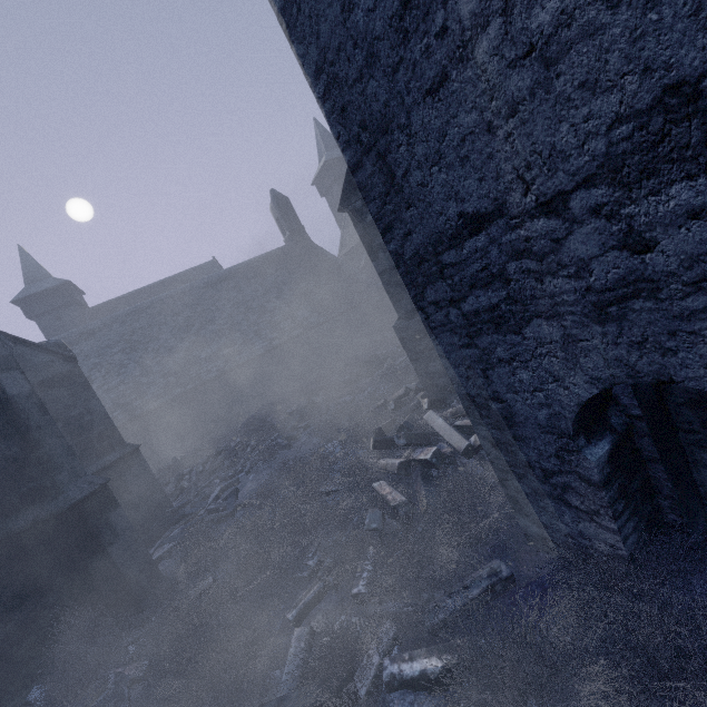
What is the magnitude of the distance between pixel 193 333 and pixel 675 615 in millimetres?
21657

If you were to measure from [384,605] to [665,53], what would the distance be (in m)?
4.34

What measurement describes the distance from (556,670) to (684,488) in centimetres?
167

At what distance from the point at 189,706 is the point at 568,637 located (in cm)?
362

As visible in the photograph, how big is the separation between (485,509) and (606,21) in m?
4.10

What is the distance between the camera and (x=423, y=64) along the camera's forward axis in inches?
84.4

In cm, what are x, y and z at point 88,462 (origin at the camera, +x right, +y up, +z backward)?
(-599, -247, -807)

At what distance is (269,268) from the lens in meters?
24.7

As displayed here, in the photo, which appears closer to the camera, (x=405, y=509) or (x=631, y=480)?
(x=631, y=480)

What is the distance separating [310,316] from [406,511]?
17.1m

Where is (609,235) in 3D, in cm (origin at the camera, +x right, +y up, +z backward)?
(127, 58, -176)

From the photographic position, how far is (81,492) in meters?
5.29

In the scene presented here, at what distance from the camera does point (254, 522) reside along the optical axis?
6714mm

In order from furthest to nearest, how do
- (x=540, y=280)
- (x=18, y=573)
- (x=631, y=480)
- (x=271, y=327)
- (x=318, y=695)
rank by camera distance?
(x=271, y=327), (x=18, y=573), (x=318, y=695), (x=631, y=480), (x=540, y=280)

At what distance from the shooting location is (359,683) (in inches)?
121

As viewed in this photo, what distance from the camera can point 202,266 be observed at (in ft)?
119

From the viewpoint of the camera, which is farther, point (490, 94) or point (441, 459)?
point (441, 459)

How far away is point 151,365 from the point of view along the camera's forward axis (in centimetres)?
1894

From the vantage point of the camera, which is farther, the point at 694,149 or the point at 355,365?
the point at 355,365

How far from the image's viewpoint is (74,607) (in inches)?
211

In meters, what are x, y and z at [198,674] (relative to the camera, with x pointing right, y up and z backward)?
(-1.53, -3.17, -3.53)

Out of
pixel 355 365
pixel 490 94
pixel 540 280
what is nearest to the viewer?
pixel 490 94

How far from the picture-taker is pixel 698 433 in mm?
2580
